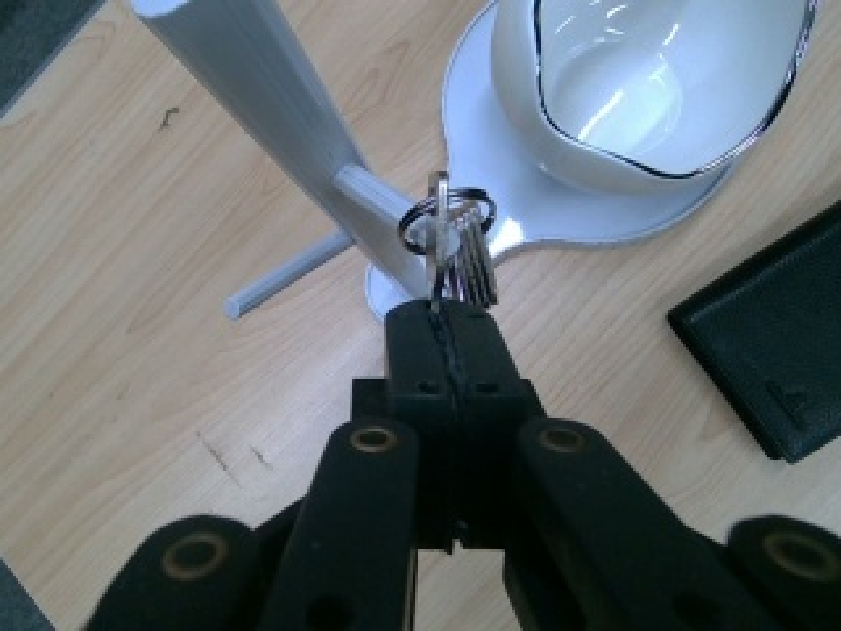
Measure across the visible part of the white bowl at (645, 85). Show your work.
Physical size ≈ 12.5 cm
Edges: (498, 97), (784, 97)
Size in pixels = 784 - 498 = 286 px
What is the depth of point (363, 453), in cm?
7.0
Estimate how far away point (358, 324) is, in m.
0.340
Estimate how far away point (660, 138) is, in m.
0.305
